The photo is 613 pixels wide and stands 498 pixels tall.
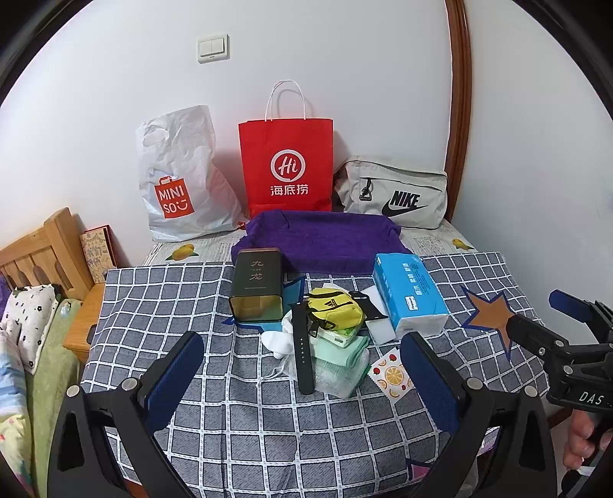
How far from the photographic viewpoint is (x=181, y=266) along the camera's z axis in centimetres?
44.4

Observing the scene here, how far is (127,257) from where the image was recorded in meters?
0.738

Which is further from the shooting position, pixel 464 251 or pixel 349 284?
pixel 464 251

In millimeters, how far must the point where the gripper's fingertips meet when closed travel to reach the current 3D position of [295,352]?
186

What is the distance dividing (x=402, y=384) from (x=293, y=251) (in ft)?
1.133

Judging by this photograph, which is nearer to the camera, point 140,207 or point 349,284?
point 349,284

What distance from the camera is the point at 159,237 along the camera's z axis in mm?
551

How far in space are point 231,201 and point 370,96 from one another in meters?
0.524

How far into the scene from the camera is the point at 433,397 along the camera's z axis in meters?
0.070

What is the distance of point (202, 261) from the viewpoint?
19.44 inches

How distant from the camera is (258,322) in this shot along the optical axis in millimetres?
368

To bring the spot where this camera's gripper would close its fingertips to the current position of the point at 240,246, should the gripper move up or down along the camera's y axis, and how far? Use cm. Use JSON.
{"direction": "up", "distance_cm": 7.2}

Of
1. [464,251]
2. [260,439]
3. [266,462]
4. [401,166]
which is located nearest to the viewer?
[266,462]

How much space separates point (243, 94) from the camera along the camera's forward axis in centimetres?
51.4

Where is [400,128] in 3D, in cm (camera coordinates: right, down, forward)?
(32.0, -45.1, 62.7)

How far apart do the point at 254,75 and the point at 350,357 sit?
27.71 inches

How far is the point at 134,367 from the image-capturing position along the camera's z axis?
0.270 metres

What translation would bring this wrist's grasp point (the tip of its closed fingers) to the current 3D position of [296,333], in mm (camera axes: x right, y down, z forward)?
(-8, 57, 184)

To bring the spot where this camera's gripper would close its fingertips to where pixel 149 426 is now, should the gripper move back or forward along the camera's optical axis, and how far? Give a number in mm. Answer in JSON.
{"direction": "back", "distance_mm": 80}

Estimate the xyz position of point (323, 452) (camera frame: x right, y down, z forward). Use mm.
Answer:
(24, 210, 203)

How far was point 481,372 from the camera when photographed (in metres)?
0.258

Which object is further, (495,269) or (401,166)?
(401,166)

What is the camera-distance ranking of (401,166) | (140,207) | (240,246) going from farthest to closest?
1. (140,207)
2. (401,166)
3. (240,246)

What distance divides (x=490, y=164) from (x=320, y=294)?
0.717m

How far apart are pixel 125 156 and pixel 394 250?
83.5cm

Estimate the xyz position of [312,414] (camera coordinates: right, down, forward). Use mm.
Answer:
(12, 182, 248)

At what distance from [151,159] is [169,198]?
10.5 cm
